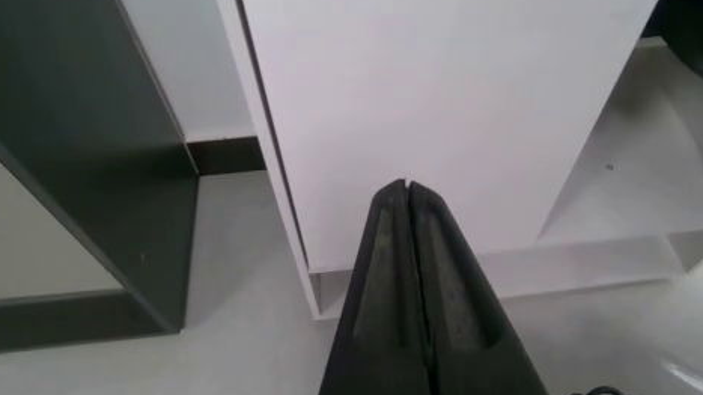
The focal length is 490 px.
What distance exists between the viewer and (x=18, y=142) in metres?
0.340

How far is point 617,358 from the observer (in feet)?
1.800

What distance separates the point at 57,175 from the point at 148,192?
6.50 inches

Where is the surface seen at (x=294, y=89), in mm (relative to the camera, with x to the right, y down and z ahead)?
(-35, -66, 308)

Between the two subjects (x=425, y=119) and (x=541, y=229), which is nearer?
(x=425, y=119)

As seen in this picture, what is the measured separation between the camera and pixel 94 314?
586mm

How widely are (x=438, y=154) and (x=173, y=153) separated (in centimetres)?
39.9

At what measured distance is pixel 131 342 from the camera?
1.927ft

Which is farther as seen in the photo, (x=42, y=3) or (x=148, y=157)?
(x=148, y=157)

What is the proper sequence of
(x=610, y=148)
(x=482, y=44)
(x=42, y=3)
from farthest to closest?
1. (x=610, y=148)
2. (x=42, y=3)
3. (x=482, y=44)

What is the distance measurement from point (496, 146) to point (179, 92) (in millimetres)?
423

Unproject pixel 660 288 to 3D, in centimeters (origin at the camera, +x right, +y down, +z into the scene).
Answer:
(38.7, 11.4, 59.4)

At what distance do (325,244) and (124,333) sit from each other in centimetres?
29.9

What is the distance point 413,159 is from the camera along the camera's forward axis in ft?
1.210

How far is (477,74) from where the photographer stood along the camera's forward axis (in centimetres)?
31.2

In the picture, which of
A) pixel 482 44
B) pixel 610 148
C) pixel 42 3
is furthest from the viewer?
pixel 610 148

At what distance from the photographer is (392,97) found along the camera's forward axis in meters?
0.320

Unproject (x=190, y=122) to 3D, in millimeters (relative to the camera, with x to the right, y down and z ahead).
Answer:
(-213, -98, 663)

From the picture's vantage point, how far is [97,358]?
57.8 centimetres

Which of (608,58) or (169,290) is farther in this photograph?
(169,290)

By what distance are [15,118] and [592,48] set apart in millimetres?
380

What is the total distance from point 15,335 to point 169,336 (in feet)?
0.579

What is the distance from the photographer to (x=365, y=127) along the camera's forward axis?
33.9 cm
